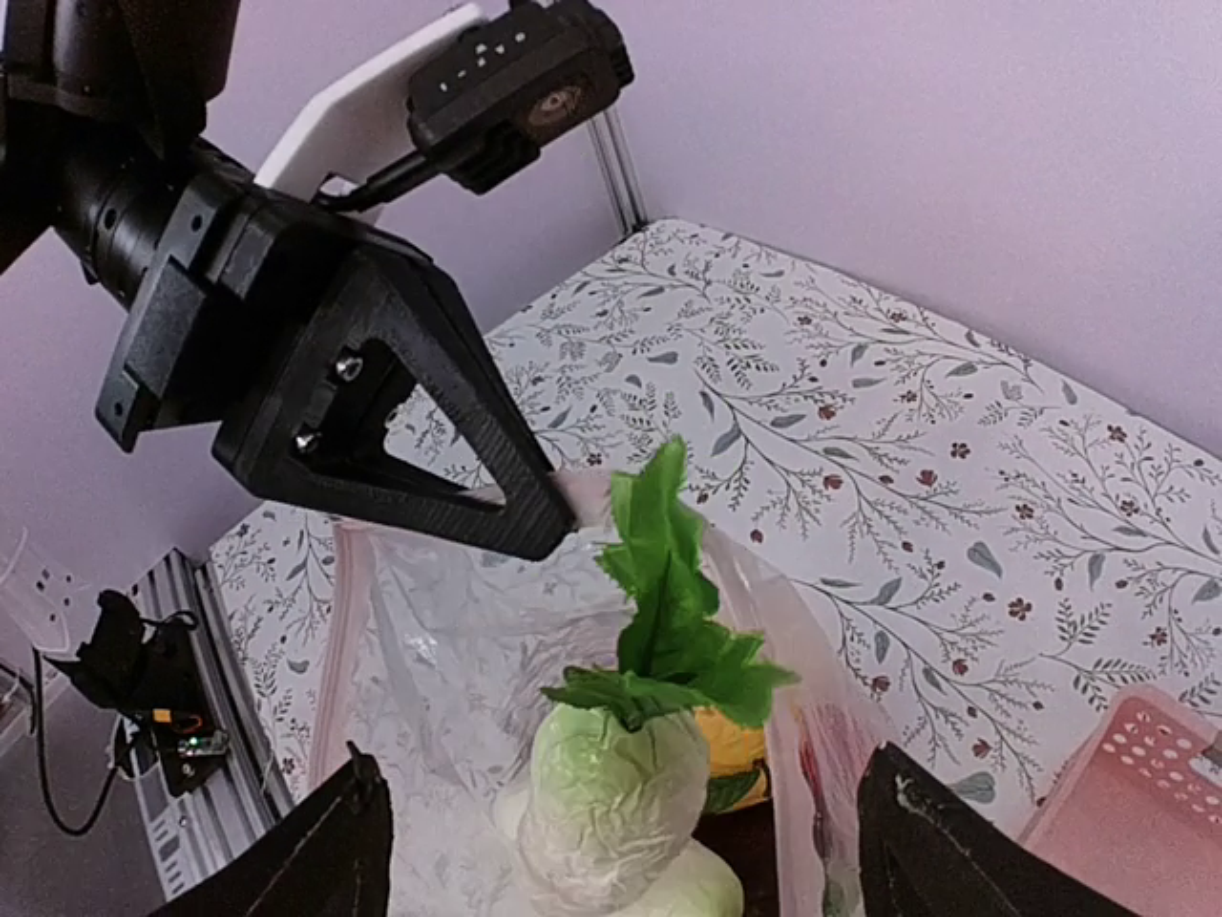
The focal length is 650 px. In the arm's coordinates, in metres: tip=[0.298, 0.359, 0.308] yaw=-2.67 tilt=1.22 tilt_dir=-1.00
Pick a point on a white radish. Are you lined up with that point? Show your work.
White radish: pixel (611, 784)
Where the gripper would land if lowered vertically: (760, 903)
Gap right in the image ≈ -0.014 m
Gap up in the image ≈ 0.013 m
Image right, in the arm's axes = (cos(yaw), sin(yaw)) = (cos(-2.67), sin(-2.67)) = (-0.891, -0.454)
Image up, in the arm's axes = (-sin(yaw), cos(yaw)) = (0.454, -0.891)
Move = gap right · image right + gap up · image up = -0.014 · (-0.891, -0.454) + 0.013 · (0.454, -0.891) = (0.018, -0.005) m
New position = tip + move = (0.298, 0.359) + (0.018, -0.005) = (0.316, 0.354) m
Distance to move = √(0.018² + (-0.005)²) = 0.019 m
Lined up (within 0.02 m)? 0.019 < 0.02, so yes
